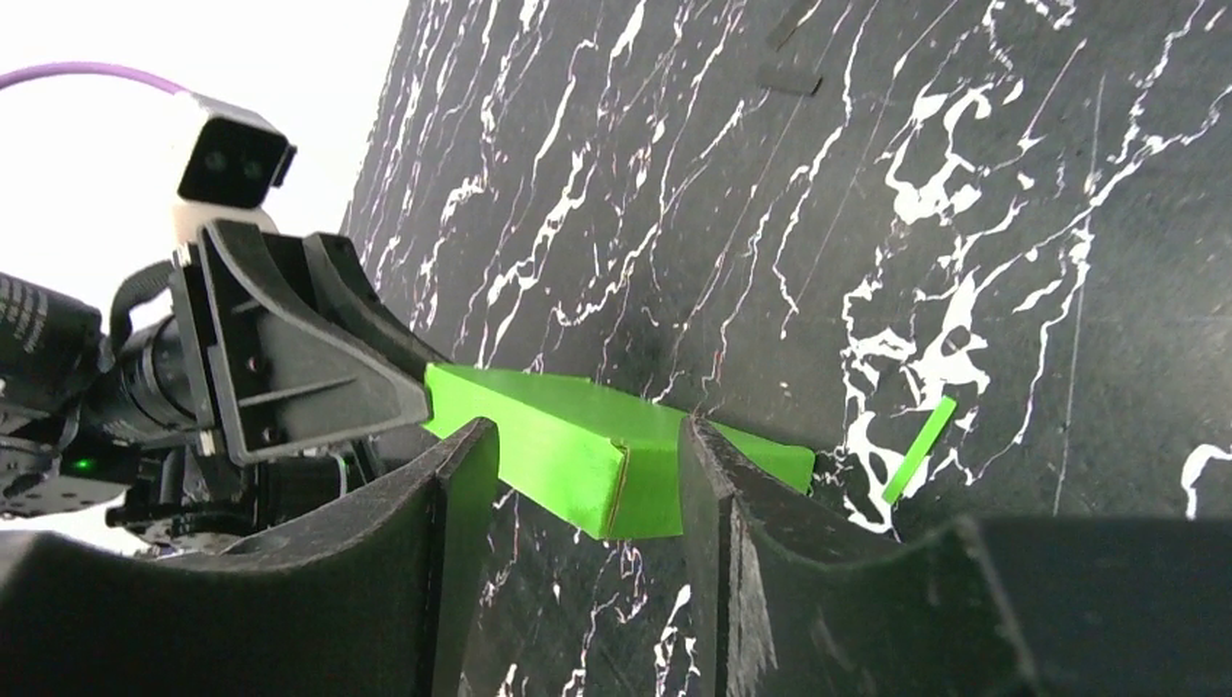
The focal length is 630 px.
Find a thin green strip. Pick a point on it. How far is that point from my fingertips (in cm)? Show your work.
Where the fingertips would meet: pixel (583, 429), depth ≈ 14.9 cm
Thin green strip: pixel (943, 413), depth ≈ 17.5 cm
Ahead = object depth - fingertip depth = 17.5 - 14.9 = 2.6 cm
Right of the fingertips ≈ 9.9 cm
Down from the fingertips ≈ -0.1 cm
Straight-line distance = √(ahead² + right² + down²) = √(2.6² + 9.9² + (-0.1)²) = 10.2 cm
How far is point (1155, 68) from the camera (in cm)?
15.0
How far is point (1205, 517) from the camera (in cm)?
13.3
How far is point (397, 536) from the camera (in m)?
0.079
